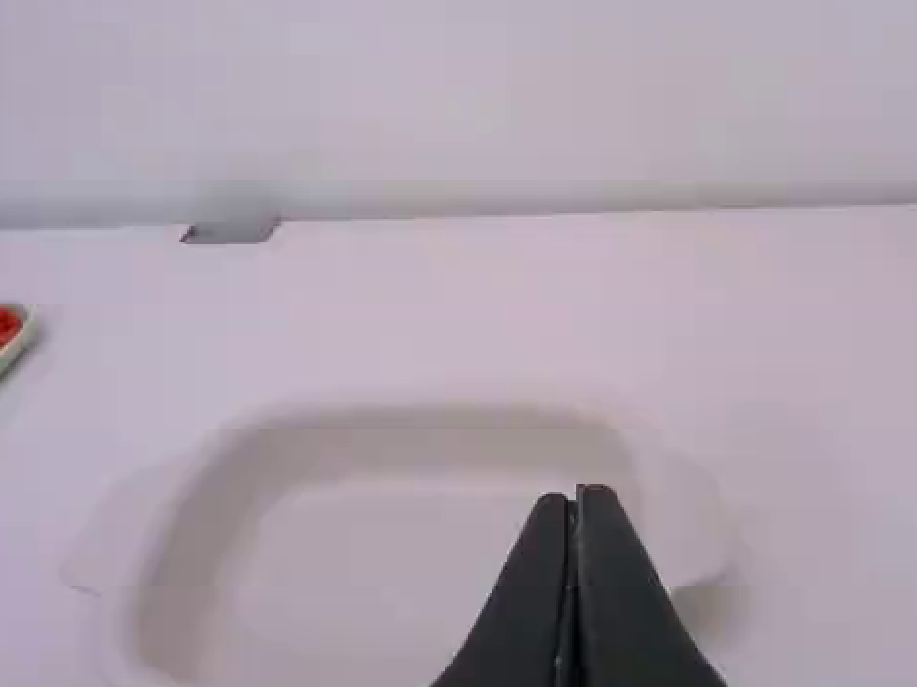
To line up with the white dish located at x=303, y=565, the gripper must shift left.
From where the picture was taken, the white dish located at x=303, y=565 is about 31.5 centimeters away.
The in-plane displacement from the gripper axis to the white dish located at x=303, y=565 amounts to 11.3 centimeters to the left and 18.1 centimeters down.
